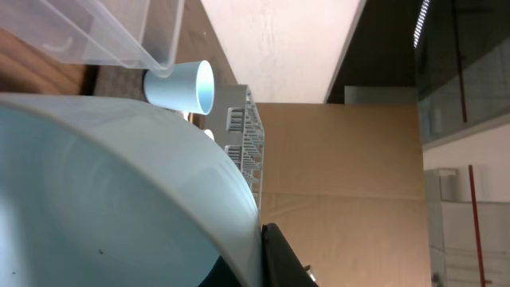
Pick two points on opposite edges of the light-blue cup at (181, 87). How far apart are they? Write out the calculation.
True size ≈ 10.2 cm
Endpoints: (143, 87), (213, 87)
Size in the image = 213 - 143 = 70 px
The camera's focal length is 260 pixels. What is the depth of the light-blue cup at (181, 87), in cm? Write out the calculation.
Depth = focal length × true size / size in the image = 260 × 10.2 / 70 = 37.9 cm
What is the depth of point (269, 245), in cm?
7.5
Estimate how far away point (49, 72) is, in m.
0.226
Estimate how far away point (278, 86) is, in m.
1.023
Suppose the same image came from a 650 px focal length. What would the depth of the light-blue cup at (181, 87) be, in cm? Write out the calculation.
Depth = focal length × true size / size in the image = 650 × 10.2 / 70 = 94.7 cm
